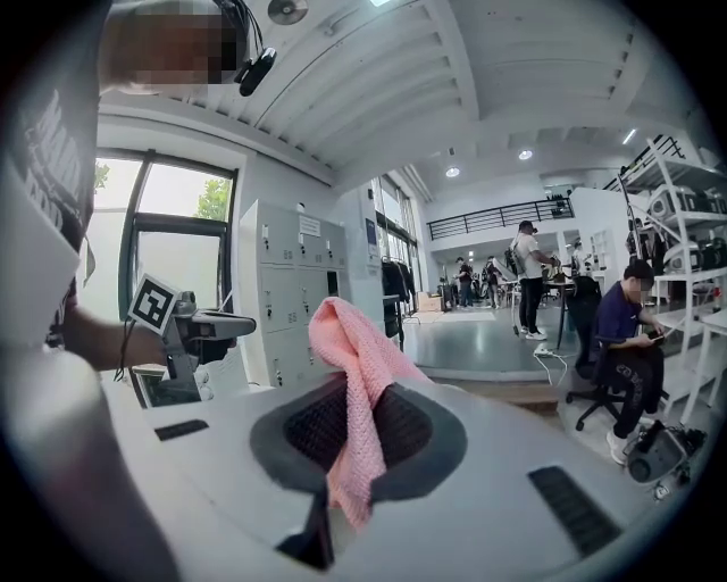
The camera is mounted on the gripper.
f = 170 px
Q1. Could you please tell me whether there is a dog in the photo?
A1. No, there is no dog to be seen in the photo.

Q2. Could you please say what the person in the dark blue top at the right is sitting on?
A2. The person is sitting on a black office chair.

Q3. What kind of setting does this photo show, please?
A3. It shows a bright, high-ceilinged indoor workspace with large windows and a railed upper level.

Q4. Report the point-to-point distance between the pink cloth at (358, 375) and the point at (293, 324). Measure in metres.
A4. around 1.160 meters

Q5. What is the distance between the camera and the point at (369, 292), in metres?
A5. around 1.873 meters

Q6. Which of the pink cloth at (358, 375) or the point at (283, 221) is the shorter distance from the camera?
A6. the pink cloth at (358, 375)

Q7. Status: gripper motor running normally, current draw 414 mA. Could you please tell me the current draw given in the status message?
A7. The status message gives a current draw of 414 mA.

